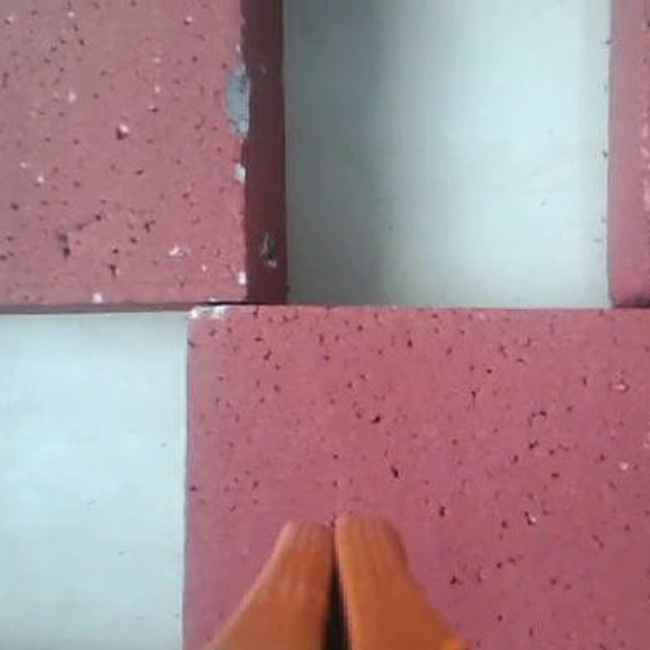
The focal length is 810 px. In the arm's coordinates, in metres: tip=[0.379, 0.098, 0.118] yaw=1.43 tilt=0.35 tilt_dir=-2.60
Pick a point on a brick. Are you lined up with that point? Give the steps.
Brick: at (629, 495)
Going straight down, the gripper lands at: (410, 462)
Gap right in the image ≈ 0.052 m
Gap up in the image ≈ -0.005 m
Image right, in the arm's axes = (cos(yaw), sin(yaw)) = (cos(1.43), sin(1.43)) = (0.140, 0.990)
Image up, in the arm's axes = (-sin(yaw), cos(yaw)) = (-0.990, 0.140)
Move = gap right × image right + gap up × image up = 0.052 × (0.140, 0.990) + (-0.005) × (-0.990, 0.140) = (0.012, 0.051) m
New position = tip + move = (0.379, 0.098) + (0.012, 0.051) = (0.391, 0.149) m
Length of the move = √(0.012² + 0.051²) = 0.052 m
Lined up (within 0.02 m)? 0.052 ≥ 0.02, so no
